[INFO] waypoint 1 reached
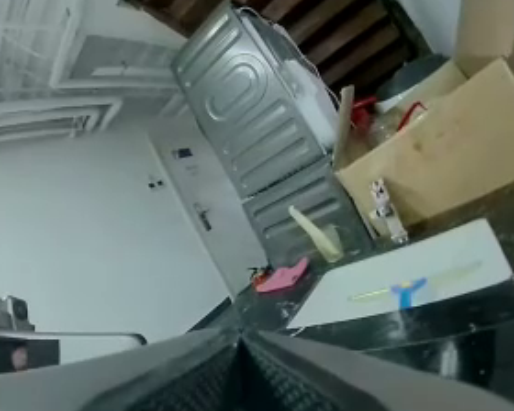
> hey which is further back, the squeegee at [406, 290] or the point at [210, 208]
The point at [210, 208].
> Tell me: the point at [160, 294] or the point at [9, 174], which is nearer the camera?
The point at [9, 174].
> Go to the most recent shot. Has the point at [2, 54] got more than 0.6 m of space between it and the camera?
Yep.
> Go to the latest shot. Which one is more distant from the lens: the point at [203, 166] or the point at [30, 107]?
The point at [203, 166].
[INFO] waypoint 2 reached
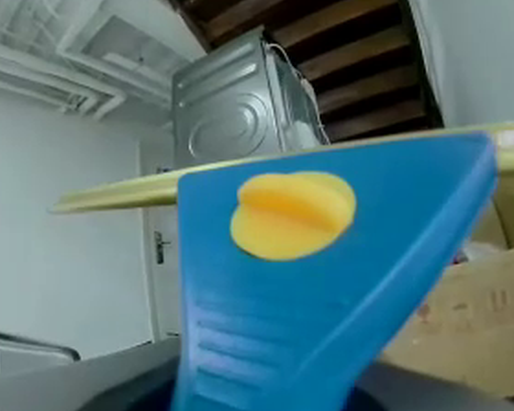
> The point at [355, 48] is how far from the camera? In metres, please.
~1.58 m.
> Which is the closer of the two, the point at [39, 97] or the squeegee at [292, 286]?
The squeegee at [292, 286].
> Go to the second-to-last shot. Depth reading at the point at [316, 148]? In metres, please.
~1.07 m.
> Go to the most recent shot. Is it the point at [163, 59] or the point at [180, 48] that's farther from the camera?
The point at [163, 59].
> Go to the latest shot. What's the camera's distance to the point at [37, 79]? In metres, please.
~1.56 m.
